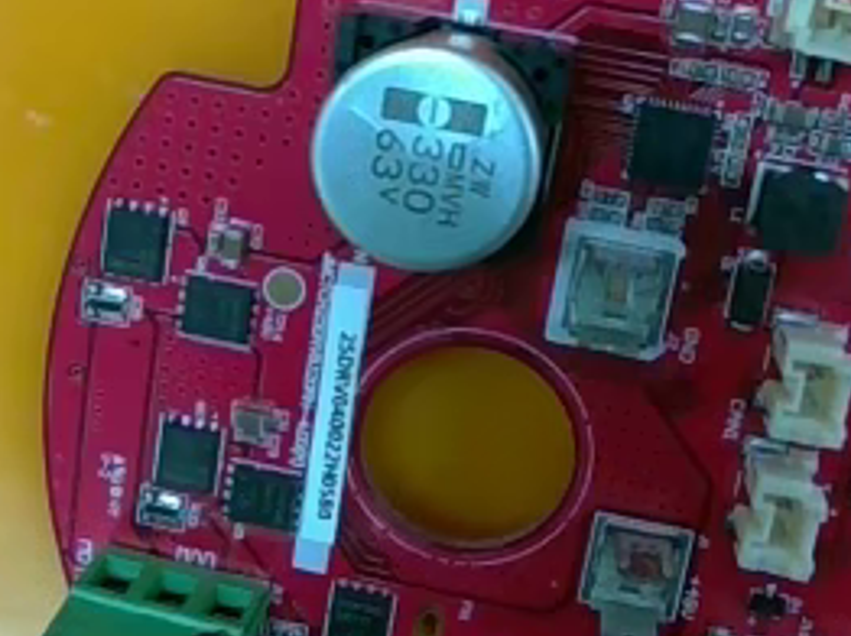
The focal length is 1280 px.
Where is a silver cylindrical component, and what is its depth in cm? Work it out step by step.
Pixel: (436, 150)
Endpoints: (384, 49), (474, 261)
Span in the image = sqrt((474 - 384)^2 + (261 - 49)^2) = 230 px
Actual span ≈ 1.7 cm
Depth = focal length * actual span / span in the image = 1280 * 1.7 / 230 = 9.5 cm
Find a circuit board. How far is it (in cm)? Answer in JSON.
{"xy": [846, 475], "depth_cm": 11.0}
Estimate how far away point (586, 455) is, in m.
0.11
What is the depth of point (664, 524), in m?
0.11
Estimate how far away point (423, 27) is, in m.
0.10
